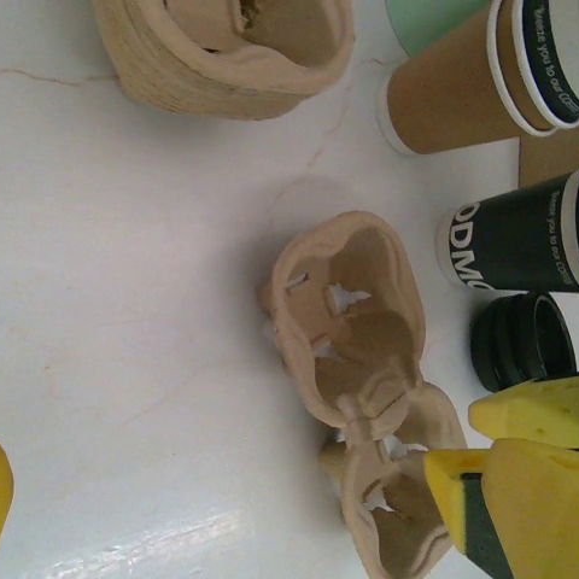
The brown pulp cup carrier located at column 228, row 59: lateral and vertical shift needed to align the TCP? 0.6 cm left and 7.3 cm up should do it.
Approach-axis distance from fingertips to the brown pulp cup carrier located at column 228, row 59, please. 11.4 cm forward.
